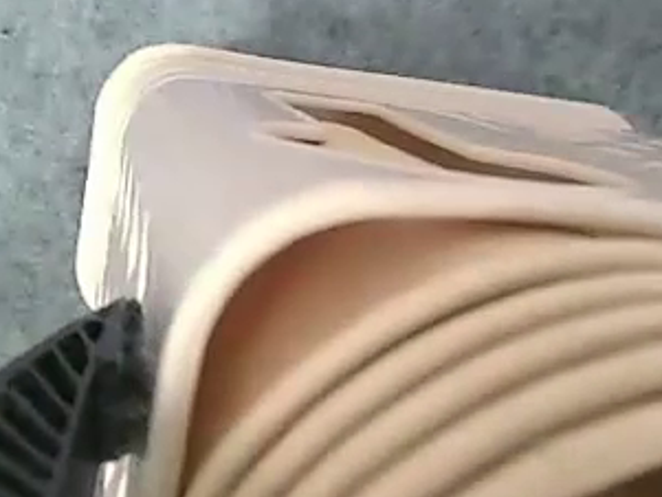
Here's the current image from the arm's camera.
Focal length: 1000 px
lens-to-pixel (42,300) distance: 12.2 inches
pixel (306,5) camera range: 11.6 inches
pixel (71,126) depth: 12.0 inches
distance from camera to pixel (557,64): 11.4 inches
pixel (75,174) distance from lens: 12.1 inches
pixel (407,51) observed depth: 11.5 inches
